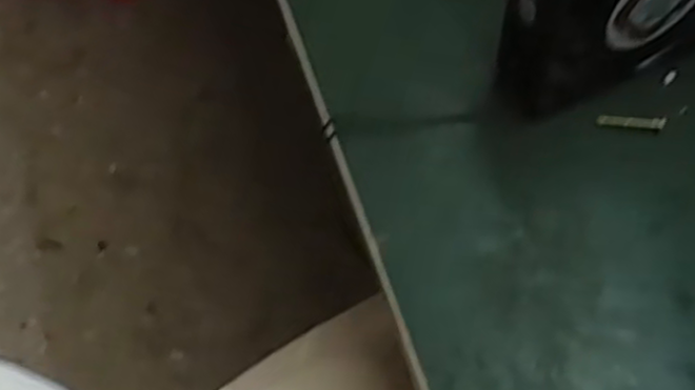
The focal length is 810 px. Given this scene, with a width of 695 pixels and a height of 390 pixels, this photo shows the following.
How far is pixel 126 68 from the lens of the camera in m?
1.412

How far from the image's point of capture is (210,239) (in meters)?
1.238

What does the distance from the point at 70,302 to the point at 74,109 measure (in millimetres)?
350

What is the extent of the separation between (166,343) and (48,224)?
27.4 centimetres

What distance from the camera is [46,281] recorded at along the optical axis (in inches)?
47.51

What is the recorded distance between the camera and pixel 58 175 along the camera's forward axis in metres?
1.302

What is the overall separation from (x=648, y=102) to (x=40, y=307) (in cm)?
99.4

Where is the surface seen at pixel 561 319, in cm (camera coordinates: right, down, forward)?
(9.6, 5.6, 35.6)

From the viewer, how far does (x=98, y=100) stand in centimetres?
138.7

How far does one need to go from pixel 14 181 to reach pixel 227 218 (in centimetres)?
34.7

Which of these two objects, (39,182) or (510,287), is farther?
(39,182)

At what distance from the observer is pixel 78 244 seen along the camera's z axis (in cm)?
124.3

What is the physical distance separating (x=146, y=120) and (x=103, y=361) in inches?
15.92

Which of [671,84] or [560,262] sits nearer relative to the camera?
[560,262]

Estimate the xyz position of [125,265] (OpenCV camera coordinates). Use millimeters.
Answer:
(-331, 106, 1234)

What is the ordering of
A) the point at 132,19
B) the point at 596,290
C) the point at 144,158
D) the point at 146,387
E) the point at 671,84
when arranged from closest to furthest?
1. the point at 596,290
2. the point at 671,84
3. the point at 146,387
4. the point at 144,158
5. the point at 132,19

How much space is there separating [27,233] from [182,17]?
439mm

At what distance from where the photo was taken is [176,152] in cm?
129.6

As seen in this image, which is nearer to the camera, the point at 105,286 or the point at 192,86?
the point at 105,286

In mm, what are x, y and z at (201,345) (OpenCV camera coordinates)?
(-205, 213, 1153)

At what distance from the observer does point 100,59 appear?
1434 millimetres

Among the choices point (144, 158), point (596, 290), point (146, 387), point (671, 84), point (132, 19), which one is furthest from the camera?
point (132, 19)

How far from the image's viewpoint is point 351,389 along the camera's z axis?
1.651 ft
